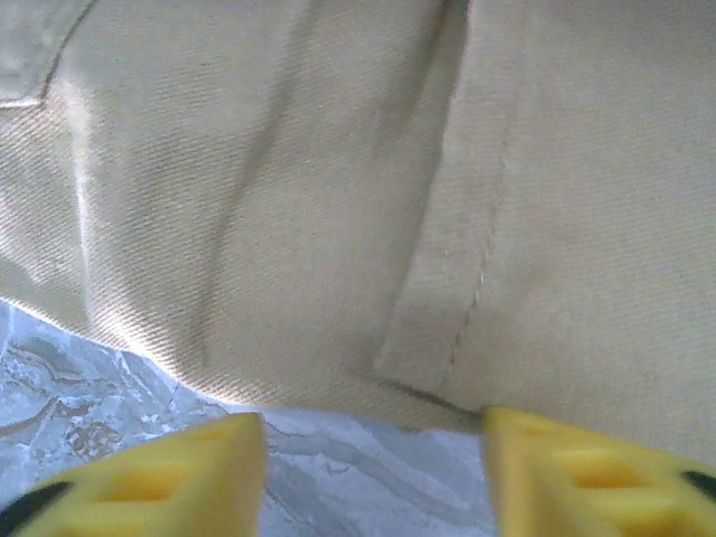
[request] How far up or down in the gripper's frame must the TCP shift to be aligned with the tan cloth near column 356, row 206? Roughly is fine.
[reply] It's 0.04 meters up in the gripper's frame.
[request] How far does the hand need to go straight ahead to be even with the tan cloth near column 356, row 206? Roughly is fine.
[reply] 0.05 meters ahead.
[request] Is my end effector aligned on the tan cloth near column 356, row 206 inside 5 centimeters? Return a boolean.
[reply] True
